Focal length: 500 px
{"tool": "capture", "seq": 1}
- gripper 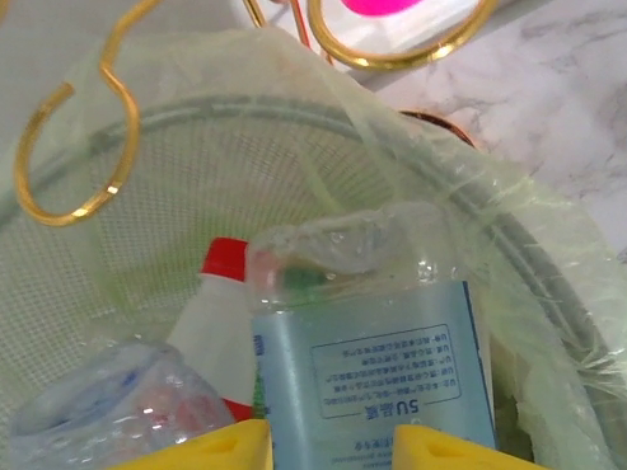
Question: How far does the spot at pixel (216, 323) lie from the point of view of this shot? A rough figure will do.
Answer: ~20 cm

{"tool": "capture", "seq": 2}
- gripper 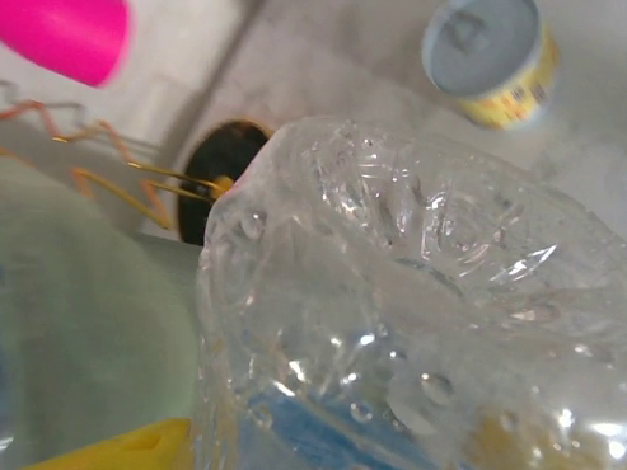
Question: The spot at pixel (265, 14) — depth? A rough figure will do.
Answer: ~53 cm

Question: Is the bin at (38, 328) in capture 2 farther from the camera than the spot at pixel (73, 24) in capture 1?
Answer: no

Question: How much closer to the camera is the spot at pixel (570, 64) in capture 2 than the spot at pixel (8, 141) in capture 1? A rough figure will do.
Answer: 11 cm

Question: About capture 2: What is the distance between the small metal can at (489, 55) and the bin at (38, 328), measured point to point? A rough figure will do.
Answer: ~28 cm

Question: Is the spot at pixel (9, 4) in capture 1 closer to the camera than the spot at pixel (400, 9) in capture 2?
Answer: yes

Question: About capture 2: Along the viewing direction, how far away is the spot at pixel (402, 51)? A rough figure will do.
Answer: ~42 cm

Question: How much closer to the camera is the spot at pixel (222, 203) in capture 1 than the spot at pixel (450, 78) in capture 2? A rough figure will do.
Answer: 9 cm

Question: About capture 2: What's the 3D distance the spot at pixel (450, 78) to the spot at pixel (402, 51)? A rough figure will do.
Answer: ~11 cm

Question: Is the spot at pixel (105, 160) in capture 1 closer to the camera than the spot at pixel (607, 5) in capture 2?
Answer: yes

